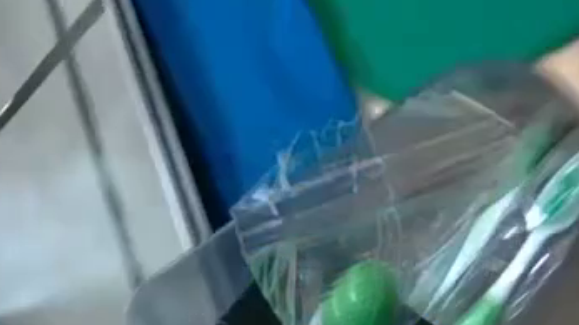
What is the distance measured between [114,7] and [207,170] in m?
0.119

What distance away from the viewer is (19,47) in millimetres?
2245

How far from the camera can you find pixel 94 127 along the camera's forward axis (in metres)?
1.913

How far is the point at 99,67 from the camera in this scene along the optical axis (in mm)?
1874

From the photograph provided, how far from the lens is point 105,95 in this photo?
1.855m

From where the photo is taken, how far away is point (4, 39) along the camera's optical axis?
2328 millimetres

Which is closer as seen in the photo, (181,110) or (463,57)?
(463,57)

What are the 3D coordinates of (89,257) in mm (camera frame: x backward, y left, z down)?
(-1992, 755, 358)

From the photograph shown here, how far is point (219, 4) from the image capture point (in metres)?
0.296

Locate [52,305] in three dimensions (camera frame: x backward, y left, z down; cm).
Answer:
(-219.6, 99.4, 60.1)

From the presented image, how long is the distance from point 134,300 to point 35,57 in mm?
2206

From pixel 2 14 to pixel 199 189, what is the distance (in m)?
2.438

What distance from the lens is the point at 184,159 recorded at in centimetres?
30.5

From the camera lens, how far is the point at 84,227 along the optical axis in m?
2.006

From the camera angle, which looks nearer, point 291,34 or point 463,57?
point 463,57

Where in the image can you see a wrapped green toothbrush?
(364,324)

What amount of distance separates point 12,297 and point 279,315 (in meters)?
2.755

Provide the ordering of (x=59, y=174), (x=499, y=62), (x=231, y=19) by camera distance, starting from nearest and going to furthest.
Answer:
(x=499, y=62) < (x=231, y=19) < (x=59, y=174)
